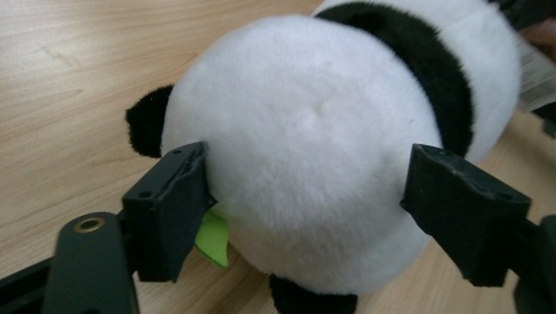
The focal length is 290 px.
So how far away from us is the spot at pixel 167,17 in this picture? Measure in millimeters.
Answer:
272 millimeters
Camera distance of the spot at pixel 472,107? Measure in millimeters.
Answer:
142 millimeters
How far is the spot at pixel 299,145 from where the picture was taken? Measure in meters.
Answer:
0.104 meters
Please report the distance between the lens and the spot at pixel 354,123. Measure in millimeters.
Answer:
108 millimeters
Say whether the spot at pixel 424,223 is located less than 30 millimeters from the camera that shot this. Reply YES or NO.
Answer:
NO
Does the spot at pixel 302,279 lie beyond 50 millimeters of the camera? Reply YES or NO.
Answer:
YES
